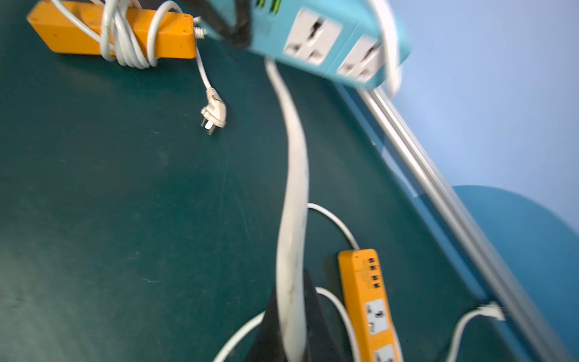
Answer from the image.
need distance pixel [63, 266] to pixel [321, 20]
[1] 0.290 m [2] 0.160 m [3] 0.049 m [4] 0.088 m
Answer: 1
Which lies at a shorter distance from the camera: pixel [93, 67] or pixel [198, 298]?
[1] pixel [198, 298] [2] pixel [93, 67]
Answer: 1
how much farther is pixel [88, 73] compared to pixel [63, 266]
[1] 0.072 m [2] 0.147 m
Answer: 1
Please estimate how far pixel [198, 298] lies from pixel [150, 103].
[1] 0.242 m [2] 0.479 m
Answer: 1
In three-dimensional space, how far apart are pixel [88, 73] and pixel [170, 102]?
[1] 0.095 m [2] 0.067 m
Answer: 1
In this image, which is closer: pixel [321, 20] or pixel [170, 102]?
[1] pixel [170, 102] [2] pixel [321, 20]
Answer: 2
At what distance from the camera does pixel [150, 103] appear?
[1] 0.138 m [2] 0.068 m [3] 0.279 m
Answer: 3
